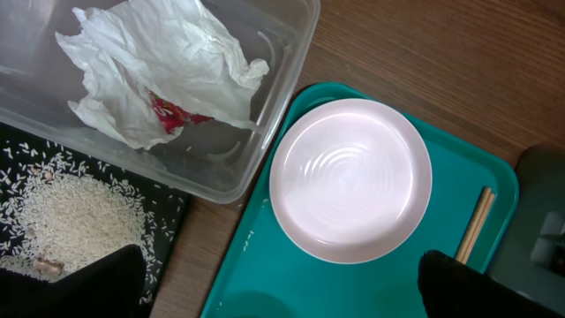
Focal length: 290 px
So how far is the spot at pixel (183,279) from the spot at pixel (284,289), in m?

~0.121 m.

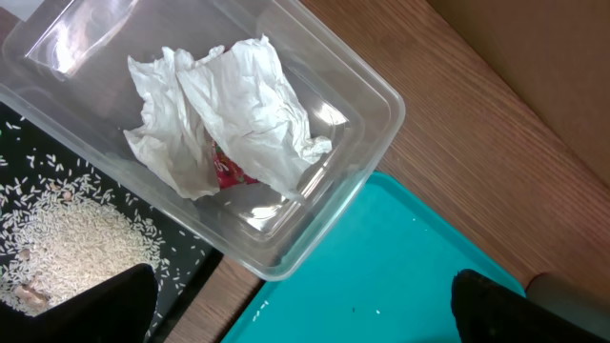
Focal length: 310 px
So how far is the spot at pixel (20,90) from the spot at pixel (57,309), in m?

~0.318 m.

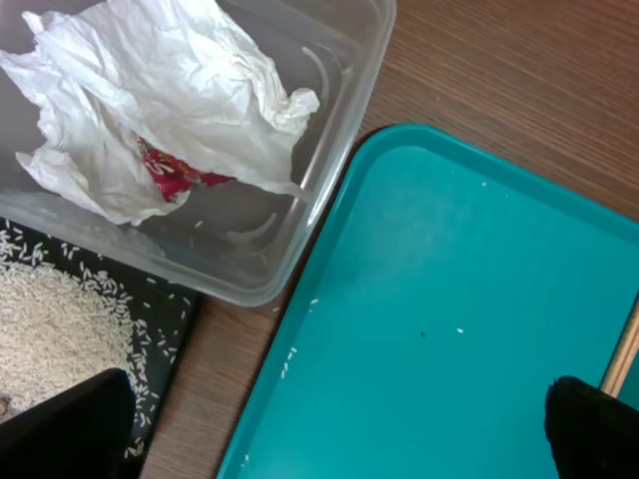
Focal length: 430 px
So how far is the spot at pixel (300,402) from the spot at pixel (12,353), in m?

~0.213 m.

